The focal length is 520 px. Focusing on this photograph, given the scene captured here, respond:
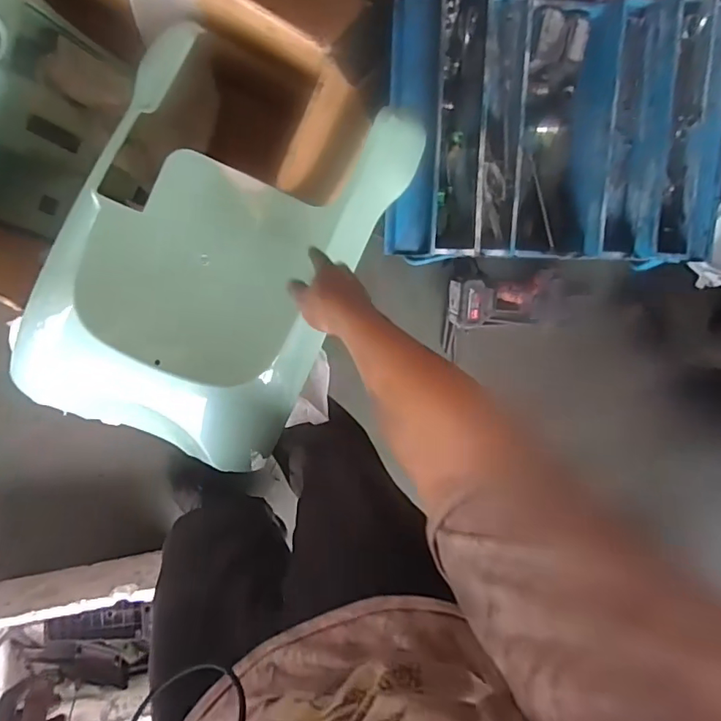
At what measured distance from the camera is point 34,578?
1.133 m

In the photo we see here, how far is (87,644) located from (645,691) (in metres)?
1.352

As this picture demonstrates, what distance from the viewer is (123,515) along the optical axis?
4.025 ft

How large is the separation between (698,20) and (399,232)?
2.201ft

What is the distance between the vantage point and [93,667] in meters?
1.225

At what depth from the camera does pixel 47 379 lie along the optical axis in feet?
2.370

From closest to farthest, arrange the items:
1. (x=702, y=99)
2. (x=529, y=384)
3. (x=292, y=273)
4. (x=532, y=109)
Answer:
(x=292, y=273) → (x=702, y=99) → (x=532, y=109) → (x=529, y=384)

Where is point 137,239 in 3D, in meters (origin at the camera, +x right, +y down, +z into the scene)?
(-0.296, -0.163, 0.649)

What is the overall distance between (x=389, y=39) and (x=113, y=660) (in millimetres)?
1494

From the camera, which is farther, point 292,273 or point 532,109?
point 532,109

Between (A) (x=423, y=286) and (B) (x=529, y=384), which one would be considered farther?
(B) (x=529, y=384)

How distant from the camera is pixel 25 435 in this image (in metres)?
1.152

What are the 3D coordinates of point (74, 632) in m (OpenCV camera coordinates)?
(-0.670, 0.625, 1.186)

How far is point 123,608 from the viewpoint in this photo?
1.188m

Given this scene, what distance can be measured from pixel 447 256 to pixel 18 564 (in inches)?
49.11

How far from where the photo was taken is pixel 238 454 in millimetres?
810

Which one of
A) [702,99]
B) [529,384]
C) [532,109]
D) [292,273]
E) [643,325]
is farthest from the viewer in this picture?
[529,384]

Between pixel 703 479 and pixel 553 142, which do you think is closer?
pixel 553 142

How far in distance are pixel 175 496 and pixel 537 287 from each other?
3.212 ft

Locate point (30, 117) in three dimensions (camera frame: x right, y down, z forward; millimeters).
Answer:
(-561, -415, 796)

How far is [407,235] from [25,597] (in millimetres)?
1147

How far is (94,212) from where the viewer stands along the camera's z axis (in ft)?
2.050

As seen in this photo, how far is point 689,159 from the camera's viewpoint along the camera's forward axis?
1.076 meters
